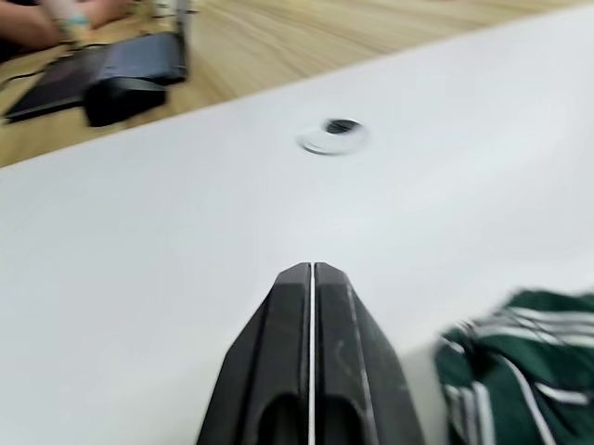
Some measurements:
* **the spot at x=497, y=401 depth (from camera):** 0.10 meters
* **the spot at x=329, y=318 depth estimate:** 0.07 meters
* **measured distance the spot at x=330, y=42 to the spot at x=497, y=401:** 0.46 meters
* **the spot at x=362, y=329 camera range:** 0.06 meters
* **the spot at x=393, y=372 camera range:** 0.06 meters
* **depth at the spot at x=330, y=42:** 0.41 meters
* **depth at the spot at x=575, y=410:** 0.09 meters
